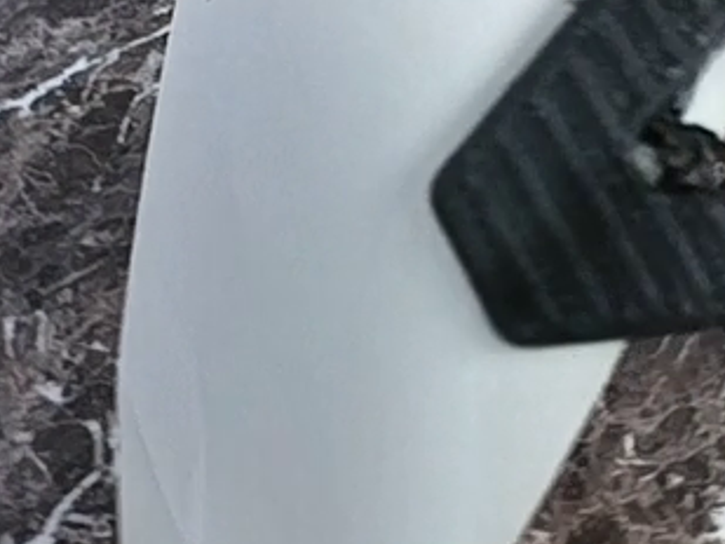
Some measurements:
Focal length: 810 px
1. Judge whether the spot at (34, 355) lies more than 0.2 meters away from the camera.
Yes.
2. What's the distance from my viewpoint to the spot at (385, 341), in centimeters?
7.1 centimeters.
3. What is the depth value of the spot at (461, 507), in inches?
2.5 inches.
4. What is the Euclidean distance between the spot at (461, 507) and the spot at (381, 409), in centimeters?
1.2 centimeters.
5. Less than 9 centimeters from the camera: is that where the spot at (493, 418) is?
Yes.
